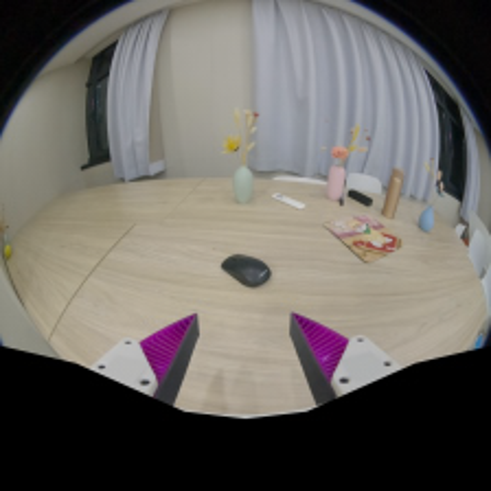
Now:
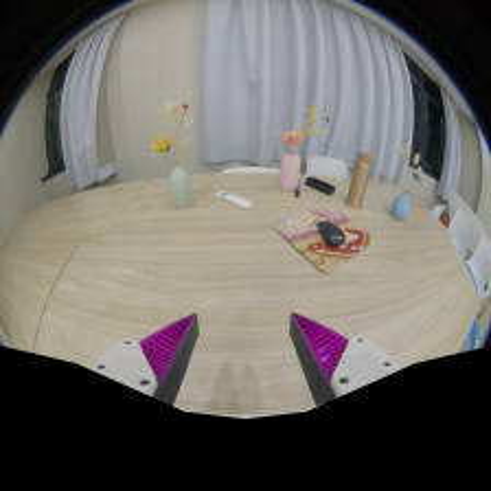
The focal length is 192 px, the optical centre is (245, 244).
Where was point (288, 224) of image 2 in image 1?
[336, 225]
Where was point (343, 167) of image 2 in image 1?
[378, 184]
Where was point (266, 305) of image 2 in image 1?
[323, 281]
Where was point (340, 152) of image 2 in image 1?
[376, 170]
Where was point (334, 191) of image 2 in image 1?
[371, 203]
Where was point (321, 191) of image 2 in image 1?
[360, 202]
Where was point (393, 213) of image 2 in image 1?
[420, 225]
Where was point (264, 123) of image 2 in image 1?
[310, 138]
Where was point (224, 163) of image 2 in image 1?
[271, 172]
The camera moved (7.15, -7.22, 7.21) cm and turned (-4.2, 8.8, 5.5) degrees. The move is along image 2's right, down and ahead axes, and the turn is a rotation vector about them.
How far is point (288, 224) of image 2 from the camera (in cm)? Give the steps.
Match in image 1: (336, 225)
Lens distortion: too large to triangulate
Estimated depth ≈ 51.8 cm
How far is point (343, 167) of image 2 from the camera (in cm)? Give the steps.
Match in image 1: (378, 184)
Lens distortion: too large to triangulate
Estimated depth ≈ 118.2 cm
